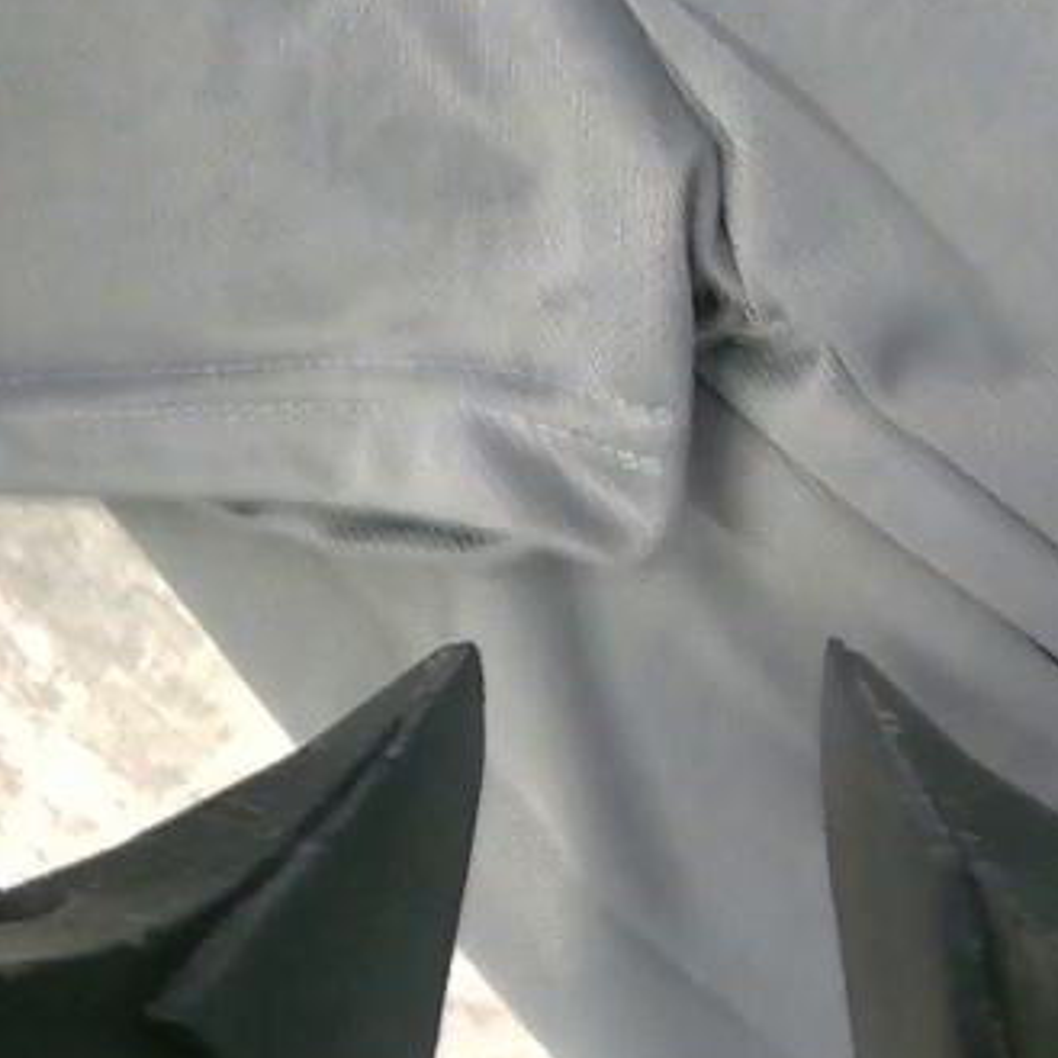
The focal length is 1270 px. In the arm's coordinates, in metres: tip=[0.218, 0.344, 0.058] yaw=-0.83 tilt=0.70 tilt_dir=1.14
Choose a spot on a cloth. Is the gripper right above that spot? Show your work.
Cloth: pixel (647, 229)
Spot straight below the gripper: (749, 578)
Error right in the picture: about -0.014 m
Error up in the picture: about 0.051 m
Picture right, in the arm's axes = (cos(yaw), sin(yaw)) = (cos(-0.83), sin(-0.83)) = (0.675, -0.738)
Picture up, in the arm's axes = (-sin(yaw), cos(yaw)) = (0.738, 0.675)
Move = error right * picture right + error up * picture up = -0.014 * (0.675, -0.738) + 0.051 * (0.738, 0.675) = (0.028, 0.045) m
New position = tip + move = (0.218, 0.344) + (0.028, 0.045) = (0.246, 0.389) m
Length of the move = sqrt(0.028^2 + 0.045^2) = 0.053 m
Lined up (within 0.02 m)? 0.053 >= 0.02, so no
